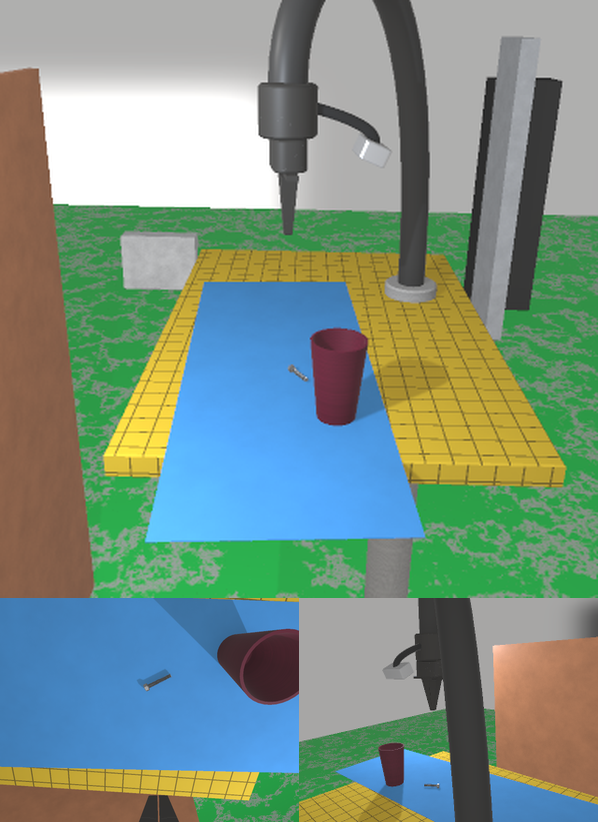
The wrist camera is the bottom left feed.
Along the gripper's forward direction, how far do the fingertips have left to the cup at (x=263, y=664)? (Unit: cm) 16.4 centimeters
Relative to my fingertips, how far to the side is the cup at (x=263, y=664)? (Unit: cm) 12.7 centimeters right
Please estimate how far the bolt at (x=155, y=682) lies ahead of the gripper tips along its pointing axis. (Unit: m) 0.188 meters
